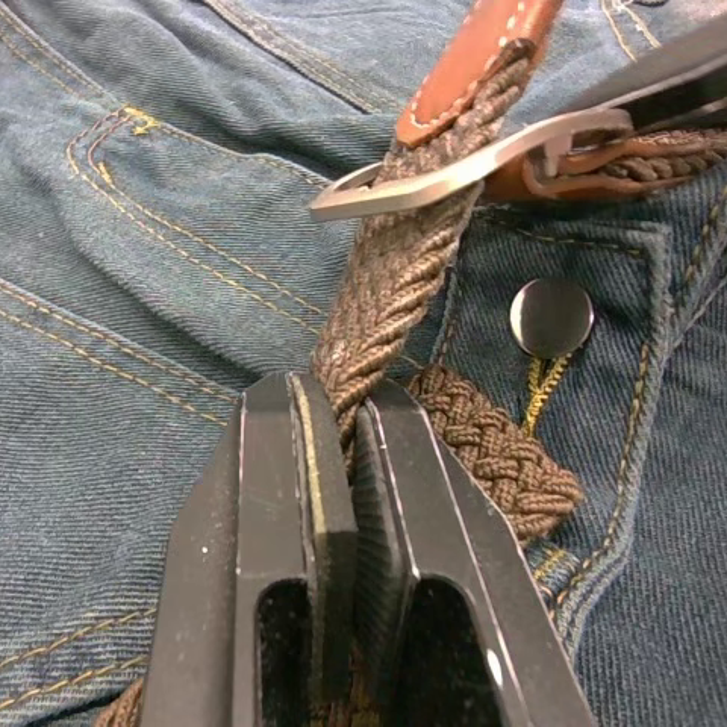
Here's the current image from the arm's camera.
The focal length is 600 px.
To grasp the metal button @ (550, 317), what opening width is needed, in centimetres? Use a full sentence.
A gripper closing on the metal button @ (550, 317) needs an opening of about 1.4 cm.
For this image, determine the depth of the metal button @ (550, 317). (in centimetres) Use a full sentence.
From the lens, the metal button @ (550, 317) is about 10.9 cm away.
